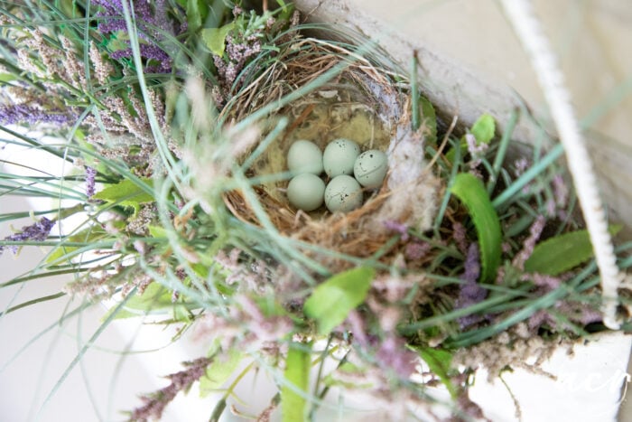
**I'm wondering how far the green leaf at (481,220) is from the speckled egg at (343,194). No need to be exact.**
Close to 9 cm.

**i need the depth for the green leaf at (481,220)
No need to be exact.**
Maybe 26 cm.

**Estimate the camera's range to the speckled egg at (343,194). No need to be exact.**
Approximately 34 cm.

